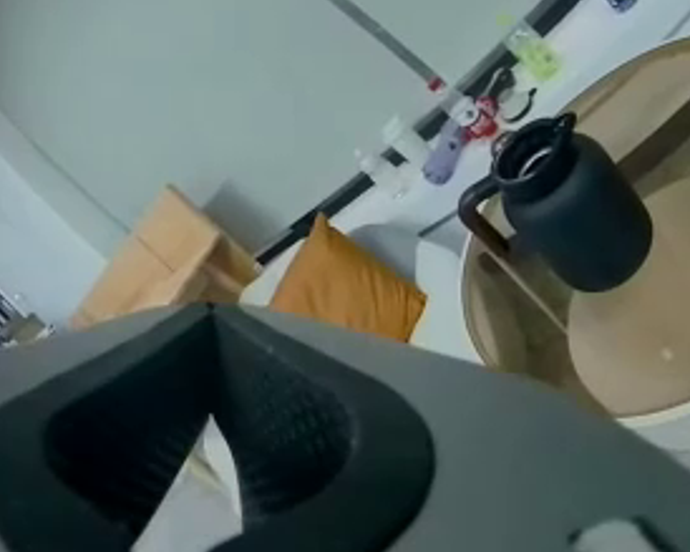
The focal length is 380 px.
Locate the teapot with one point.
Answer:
[580,210]

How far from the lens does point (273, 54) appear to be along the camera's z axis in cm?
105.8

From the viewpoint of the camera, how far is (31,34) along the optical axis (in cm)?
109.1

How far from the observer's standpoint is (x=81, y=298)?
7.577 ft

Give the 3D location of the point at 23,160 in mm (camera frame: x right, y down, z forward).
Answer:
(-1782, -518, 1584)

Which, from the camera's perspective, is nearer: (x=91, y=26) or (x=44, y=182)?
(x=91, y=26)

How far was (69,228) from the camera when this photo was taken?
68.16 inches

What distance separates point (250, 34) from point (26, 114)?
5.046 feet

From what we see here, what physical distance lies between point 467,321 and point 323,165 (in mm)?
864

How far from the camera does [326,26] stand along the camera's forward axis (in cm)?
97.0

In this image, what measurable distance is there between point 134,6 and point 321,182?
97.9 centimetres

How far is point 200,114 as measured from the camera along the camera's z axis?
1.28m

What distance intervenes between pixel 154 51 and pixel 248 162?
574mm

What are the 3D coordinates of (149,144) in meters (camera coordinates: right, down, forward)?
(-0.838, -0.532, 1.442)

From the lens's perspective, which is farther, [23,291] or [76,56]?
[23,291]

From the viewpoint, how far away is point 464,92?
1084 millimetres

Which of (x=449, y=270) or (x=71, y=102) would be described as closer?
(x=449, y=270)

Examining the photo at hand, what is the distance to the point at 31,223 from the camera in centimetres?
184.2
